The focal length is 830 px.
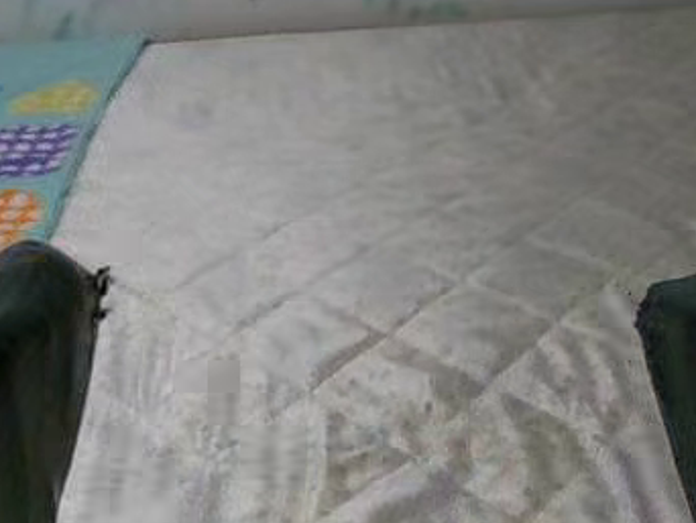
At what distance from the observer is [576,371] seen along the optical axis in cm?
62.9

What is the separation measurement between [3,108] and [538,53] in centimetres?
74.3

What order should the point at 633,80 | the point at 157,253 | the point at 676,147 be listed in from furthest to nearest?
the point at 633,80 → the point at 676,147 → the point at 157,253

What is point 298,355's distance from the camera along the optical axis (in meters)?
0.659

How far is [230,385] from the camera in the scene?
2.074 feet

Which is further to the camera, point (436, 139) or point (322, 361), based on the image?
point (436, 139)

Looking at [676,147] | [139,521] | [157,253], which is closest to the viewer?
[139,521]

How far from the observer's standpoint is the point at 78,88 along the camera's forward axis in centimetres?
114.4

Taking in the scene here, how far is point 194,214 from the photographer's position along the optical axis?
85.3cm

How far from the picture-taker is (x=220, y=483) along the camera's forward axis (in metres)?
0.551

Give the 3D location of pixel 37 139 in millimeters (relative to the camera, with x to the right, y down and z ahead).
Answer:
(-386, -151, 1013)

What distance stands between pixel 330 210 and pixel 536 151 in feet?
0.826

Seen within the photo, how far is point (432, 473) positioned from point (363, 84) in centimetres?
68.7

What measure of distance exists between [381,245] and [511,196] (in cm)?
15.8

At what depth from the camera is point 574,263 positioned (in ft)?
2.455

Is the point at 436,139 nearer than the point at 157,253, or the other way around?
the point at 157,253

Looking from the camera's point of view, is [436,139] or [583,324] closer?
[583,324]

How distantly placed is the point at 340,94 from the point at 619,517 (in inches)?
27.99

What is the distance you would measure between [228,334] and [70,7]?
852mm

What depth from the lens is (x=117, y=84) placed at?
1157 mm

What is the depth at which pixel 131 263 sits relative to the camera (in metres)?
0.784

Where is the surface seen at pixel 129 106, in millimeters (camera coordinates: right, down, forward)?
(-293, -207, 1098)

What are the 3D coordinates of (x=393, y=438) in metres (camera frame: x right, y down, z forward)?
(0.031, 0.122, 0.578)
